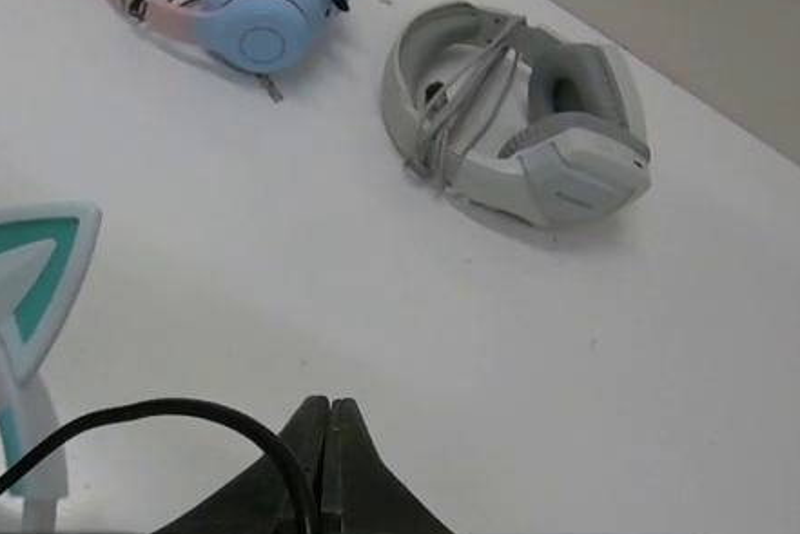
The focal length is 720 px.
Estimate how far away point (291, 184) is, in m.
0.52
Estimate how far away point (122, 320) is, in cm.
43.4
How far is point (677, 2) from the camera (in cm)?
67.2
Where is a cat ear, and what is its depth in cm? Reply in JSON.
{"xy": [20, 260], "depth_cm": 19.3}
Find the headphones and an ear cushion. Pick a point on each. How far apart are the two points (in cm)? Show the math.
Headphones: pixel (572, 166), depth ≈ 50.5 cm
Ear cushion: pixel (572, 79), depth ≈ 56.8 cm
Gap in the image plane ≈ 8.6 cm
Depth gap = 56.8 - 50.5 = 6.3 cm
Straight-line distance = sqrt(gap in the image plane^2 + depth gap^2) = sqrt(8.6^2 + 6.3^2) = 10.7 cm
